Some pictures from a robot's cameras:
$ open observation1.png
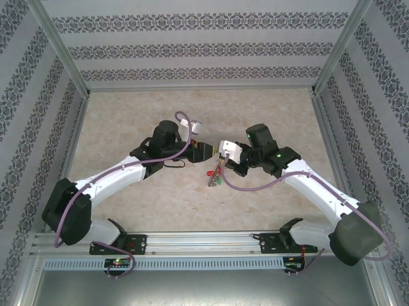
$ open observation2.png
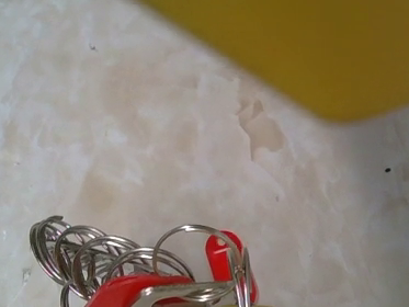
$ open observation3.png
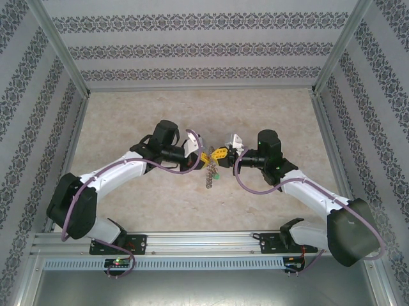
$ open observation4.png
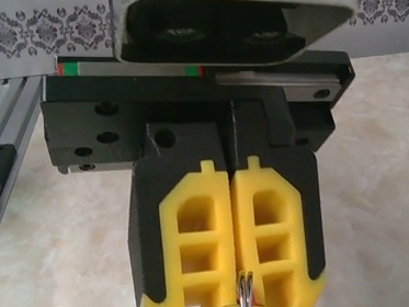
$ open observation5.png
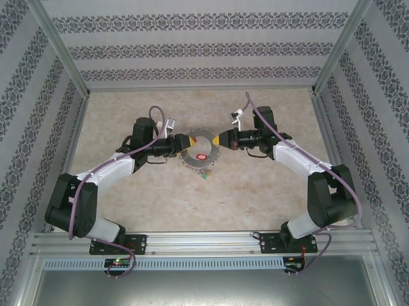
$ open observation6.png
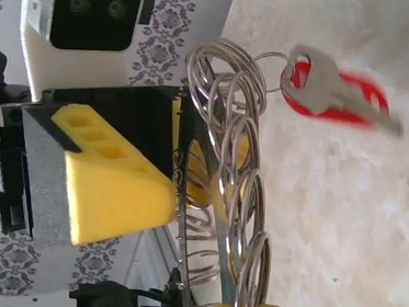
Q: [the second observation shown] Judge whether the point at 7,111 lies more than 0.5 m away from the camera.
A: no
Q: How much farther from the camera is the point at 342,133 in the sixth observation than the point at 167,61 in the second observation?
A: 0.055 m
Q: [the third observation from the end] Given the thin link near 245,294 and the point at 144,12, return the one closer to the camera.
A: the point at 144,12
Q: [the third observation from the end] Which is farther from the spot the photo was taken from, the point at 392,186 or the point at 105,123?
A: the point at 392,186
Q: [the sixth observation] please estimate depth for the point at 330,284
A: 0.336 m
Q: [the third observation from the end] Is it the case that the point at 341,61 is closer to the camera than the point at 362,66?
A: yes
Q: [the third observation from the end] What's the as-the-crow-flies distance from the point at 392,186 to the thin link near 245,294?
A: 0.379 m
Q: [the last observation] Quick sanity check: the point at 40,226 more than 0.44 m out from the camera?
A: no
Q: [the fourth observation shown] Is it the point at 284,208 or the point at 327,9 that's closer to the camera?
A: the point at 327,9
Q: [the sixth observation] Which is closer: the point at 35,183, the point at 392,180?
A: the point at 35,183
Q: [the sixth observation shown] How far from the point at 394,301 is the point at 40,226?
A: 0.228 m
